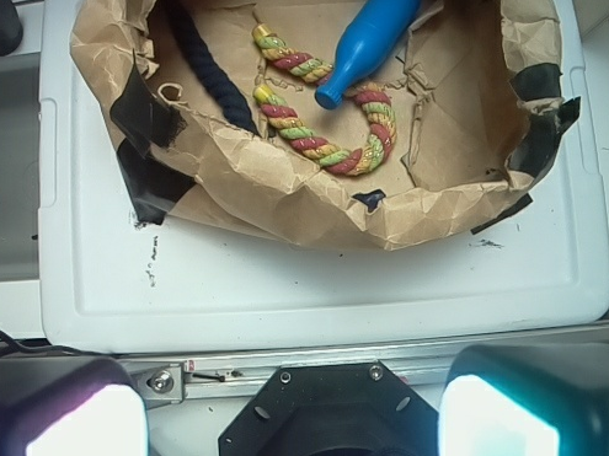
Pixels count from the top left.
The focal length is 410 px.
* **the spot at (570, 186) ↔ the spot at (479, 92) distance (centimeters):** 10
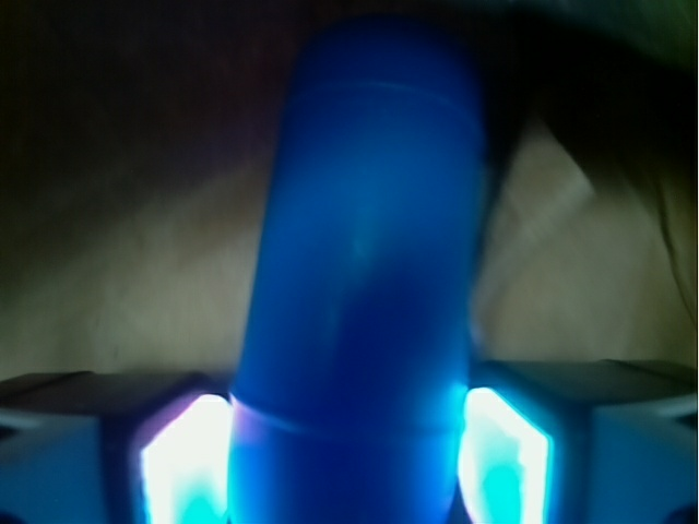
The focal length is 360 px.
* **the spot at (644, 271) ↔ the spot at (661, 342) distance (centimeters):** 2
